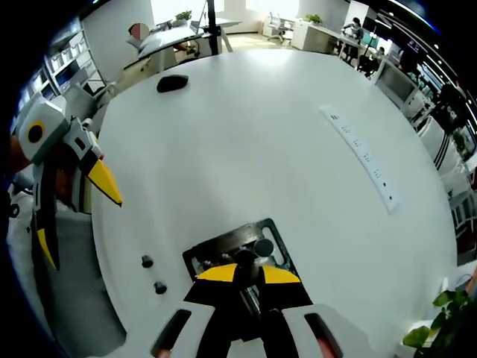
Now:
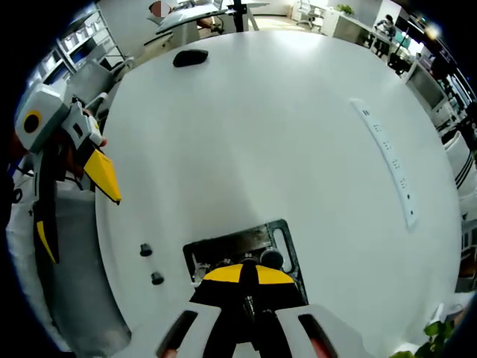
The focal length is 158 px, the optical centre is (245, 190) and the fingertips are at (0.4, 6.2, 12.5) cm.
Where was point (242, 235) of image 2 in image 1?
[234, 232]
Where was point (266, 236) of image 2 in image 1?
[256, 230]
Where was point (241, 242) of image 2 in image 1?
[234, 237]
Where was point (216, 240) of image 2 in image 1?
[212, 238]
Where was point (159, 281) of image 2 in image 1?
[162, 290]
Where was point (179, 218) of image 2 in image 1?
[175, 227]
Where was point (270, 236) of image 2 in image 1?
[259, 232]
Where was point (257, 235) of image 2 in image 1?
[247, 230]
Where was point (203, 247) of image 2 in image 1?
[200, 246]
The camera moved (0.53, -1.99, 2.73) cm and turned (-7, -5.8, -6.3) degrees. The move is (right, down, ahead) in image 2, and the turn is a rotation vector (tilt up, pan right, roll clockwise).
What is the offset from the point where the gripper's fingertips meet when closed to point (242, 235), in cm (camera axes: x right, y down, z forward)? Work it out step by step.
Match in image 1: (234, 232)
Lens distortion: small
With the camera's turn undone = (234, 232) rotated by (7, 5.8, 6.3) degrees = (247, 211)
Parallax in y = 211 - 235 = -24 px
Pixels from centre = 211 - 190 = 21 px
Depth = (focal length · move down - pixels from centre · move ahead) / parallax = (158 · (-1.99) - 21 · 2.73) / (-24) = (-314.42 - 57.33) / (-24) = -371.75 / (-24) = 15.5 cm
Right of the camera = (x - centre x) · depth / focal length = (242 - 245) · 15.5 / 158 = -0.3 cm
Down from the camera = (y - centre y) · depth / focal length = (235 - 190) · 15.5 / 158 = 4.4 cm
From the fingertips = (right, down, depth) - fingertips = (-0.3, 4.4, 15.5) - (0.4, 6.2, 12.5) = (-0.7, -1.8, 3.0) cm
Would the fingertips close on that exact spot? no
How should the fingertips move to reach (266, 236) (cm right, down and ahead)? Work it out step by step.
Match in image 1: (256, 230)
Lens distortion: small
With the camera's turn undone = (256, 230) rotated by (7, 5.8, 6.3) degrees = (268, 212)
Parallax in y = 212 - 236 = -24 px
Pixels from centre = 212 - 190 = 22 px
Depth = (focal length · move down - pixels from centre · move ahead) / parallax = (158 · (-1.99) - 22 · 2.73) / (-24) = (-314.42 - 60.06) / (-24) = -374.48 / (-24) = 15.6 cm
Right of the camera ≈ 2.1 cm
Down from the camera ≈ 4.7 cm
From the fingertips = (right, down, depth) - fingertips = (2.1, 4.7, 15.6) - (0.4, 6.2, 12.5) = (1.7, -1.5, 3.1) cm
Would the fingertips close on that exact spot? no
